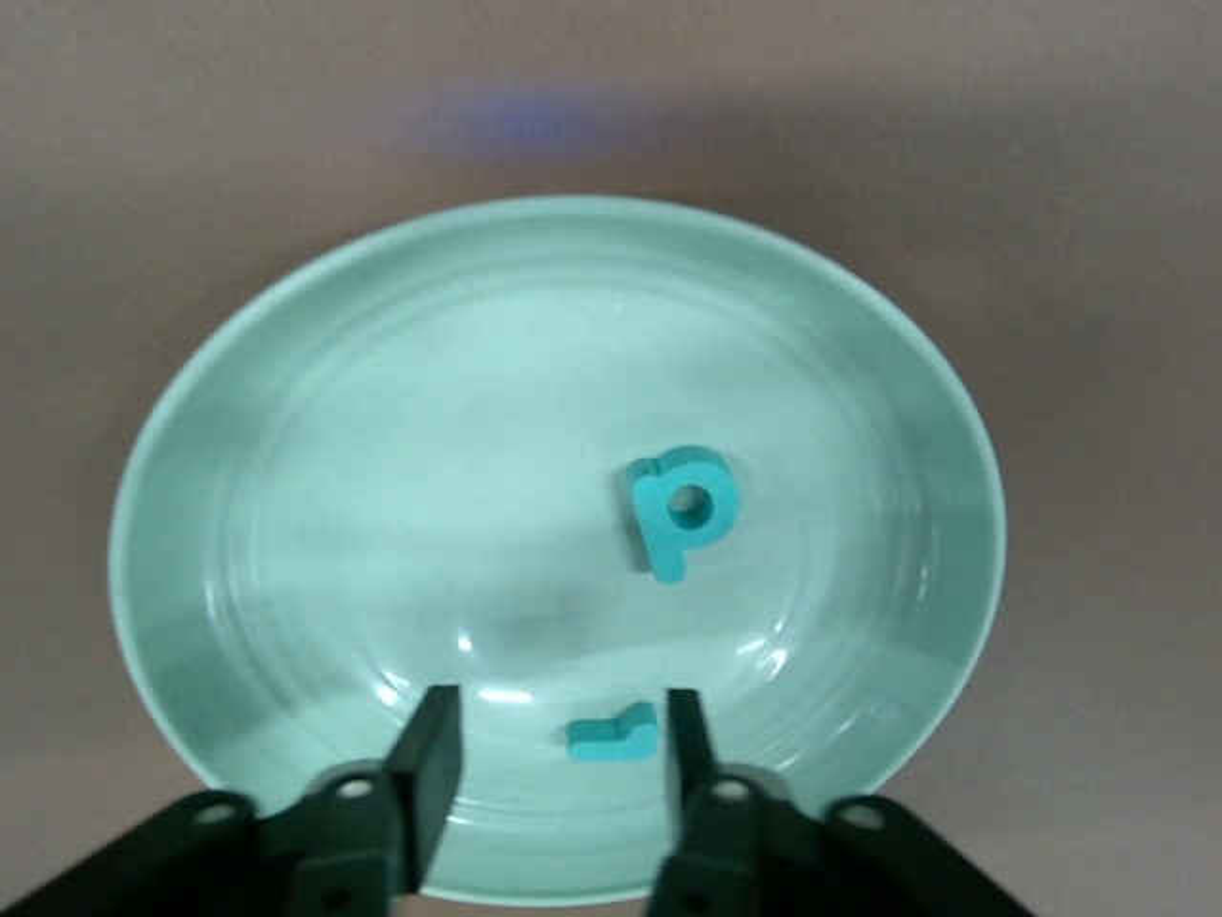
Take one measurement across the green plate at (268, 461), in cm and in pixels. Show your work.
Real span ≈ 18.9 cm
Opposite edges: (157, 725), (947, 363)
Apparent span = √((947 − 157)² + (725 − 363)²) = 869 px
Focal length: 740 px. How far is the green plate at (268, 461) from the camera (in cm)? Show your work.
Depth = focal length × real span ÷ apparent span = 740 × 18.9 ÷ 869 = 16.1 cm
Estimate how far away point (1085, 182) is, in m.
0.156
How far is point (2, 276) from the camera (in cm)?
14.6
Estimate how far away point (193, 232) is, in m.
0.145
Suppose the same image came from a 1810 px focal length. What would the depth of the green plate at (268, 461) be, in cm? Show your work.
Depth = focal length × real span ÷ apparent span = 1810 × 18.9 ÷ 869 = 39.4 cm
